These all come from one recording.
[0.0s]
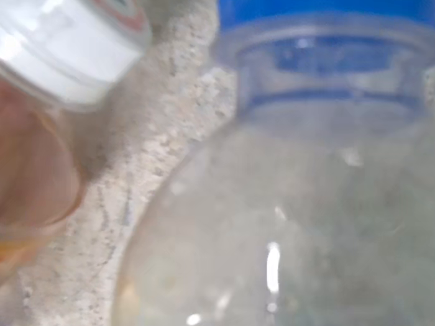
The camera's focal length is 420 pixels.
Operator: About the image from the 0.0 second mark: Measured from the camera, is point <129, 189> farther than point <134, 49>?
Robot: Yes
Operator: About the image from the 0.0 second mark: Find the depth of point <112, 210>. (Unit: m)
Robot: 0.127 m
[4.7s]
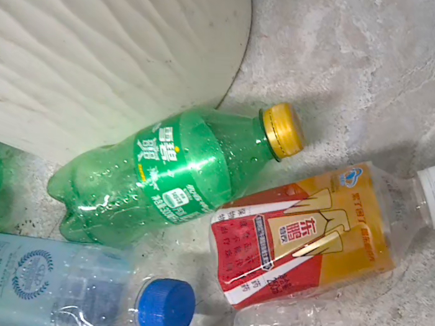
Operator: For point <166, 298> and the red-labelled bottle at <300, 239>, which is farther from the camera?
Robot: Point <166, 298>
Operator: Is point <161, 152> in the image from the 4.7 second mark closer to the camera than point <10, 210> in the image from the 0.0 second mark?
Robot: No
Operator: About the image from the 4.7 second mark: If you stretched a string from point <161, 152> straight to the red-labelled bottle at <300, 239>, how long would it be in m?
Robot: 0.098 m
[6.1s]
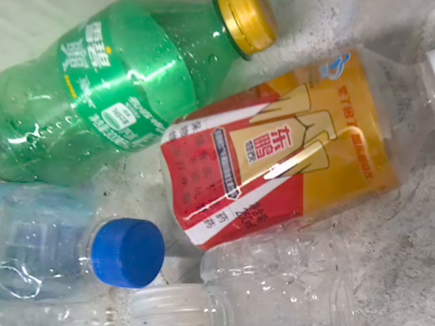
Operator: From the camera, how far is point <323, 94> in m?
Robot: 0.155 m
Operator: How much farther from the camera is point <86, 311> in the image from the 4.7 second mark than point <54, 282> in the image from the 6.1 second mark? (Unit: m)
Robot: 0.034 m
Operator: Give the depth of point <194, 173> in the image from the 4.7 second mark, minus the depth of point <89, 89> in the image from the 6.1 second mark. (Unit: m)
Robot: 0.039 m
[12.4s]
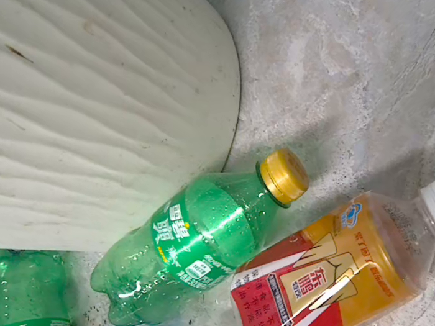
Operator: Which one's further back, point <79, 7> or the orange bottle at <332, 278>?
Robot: Point <79, 7>
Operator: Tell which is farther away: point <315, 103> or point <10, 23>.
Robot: Point <315, 103>
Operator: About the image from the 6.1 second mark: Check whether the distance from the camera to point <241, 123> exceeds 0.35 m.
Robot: No
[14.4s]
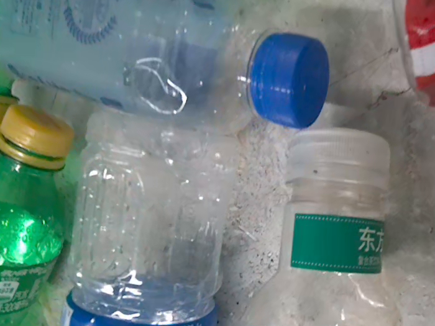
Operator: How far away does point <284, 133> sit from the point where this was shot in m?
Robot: 0.201 m
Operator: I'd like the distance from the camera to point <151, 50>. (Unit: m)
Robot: 0.173 m
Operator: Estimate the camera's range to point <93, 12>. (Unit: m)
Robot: 0.187 m
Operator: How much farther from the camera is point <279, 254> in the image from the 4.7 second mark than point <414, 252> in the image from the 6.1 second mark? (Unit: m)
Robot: 0.031 m
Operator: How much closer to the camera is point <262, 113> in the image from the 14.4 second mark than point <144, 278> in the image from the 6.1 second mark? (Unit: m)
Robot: 0.056 m
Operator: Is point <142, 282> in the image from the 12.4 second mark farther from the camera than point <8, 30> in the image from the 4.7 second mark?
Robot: Yes
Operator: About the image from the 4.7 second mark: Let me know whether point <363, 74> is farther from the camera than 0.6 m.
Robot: No
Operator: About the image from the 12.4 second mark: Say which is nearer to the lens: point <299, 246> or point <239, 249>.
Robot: Point <299, 246>
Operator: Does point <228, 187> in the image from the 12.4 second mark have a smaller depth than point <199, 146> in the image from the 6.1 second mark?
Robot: No
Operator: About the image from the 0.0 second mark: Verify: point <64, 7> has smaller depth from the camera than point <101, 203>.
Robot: Yes
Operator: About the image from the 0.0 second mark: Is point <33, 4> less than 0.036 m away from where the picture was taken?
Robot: No
